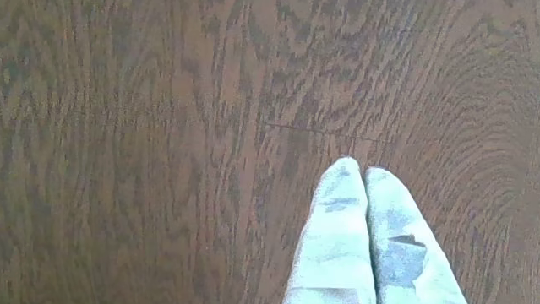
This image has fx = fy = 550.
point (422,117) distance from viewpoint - 0.533 metres
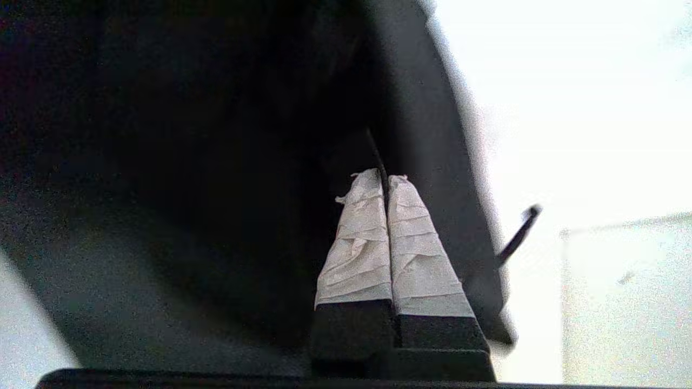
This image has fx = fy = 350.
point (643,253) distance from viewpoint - 0.592 metres
